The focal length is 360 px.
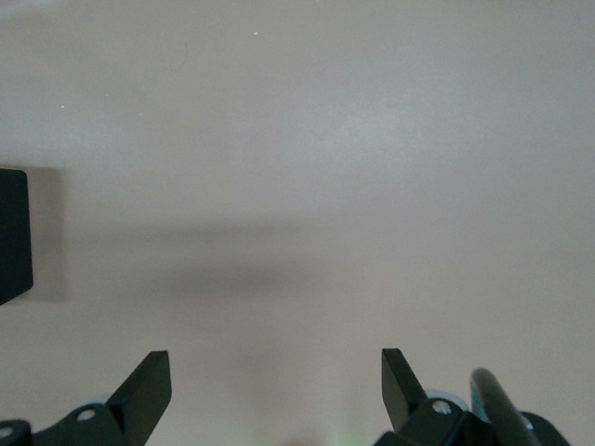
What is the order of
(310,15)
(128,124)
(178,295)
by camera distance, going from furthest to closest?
(178,295) → (128,124) → (310,15)

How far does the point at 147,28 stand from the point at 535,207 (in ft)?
2.419

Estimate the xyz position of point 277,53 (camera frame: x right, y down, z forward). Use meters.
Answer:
(-0.038, -0.288, 0.603)

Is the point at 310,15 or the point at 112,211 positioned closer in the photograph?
the point at 310,15

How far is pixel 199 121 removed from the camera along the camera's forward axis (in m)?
0.625

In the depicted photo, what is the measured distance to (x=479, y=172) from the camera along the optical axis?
618 mm

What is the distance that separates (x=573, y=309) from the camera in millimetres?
646

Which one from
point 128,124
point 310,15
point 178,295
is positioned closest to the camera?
point 310,15

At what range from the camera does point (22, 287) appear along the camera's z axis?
0.644 meters

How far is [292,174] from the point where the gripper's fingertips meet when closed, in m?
0.491

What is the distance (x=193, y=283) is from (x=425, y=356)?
453mm

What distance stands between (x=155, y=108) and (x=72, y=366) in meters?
0.530

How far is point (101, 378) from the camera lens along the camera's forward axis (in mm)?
706

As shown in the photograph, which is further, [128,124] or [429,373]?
[429,373]

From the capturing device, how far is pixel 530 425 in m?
0.102

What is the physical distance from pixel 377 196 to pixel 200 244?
0.331 metres

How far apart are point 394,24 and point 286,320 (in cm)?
54.6

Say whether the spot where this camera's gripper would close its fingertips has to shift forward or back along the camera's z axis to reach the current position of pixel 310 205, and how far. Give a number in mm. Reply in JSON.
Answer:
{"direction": "forward", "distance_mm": 475}

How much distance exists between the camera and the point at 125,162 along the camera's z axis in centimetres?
64.1

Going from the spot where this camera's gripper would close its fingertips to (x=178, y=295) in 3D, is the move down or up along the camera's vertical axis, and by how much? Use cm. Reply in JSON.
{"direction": "down", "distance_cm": 7.3}

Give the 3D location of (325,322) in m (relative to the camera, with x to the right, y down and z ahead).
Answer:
(0.048, 0.183, 0.669)

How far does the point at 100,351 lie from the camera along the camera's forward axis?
0.698 m

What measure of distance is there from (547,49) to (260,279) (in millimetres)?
620

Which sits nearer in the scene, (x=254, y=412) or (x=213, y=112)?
(x=213, y=112)

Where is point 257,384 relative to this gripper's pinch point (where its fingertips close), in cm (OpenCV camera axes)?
(-7.2, 25.0, 53.0)

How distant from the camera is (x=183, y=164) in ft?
2.091

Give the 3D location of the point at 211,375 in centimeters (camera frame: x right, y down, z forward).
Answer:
(-17.2, 29.4, 69.5)
